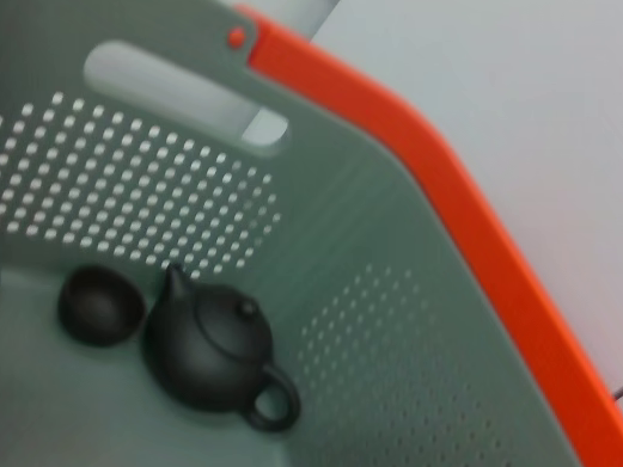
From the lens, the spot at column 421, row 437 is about 36 cm away.
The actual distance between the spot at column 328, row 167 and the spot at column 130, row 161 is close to 11 cm.
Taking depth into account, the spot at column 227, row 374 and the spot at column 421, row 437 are 11 cm apart.
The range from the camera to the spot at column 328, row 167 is 41 cm.
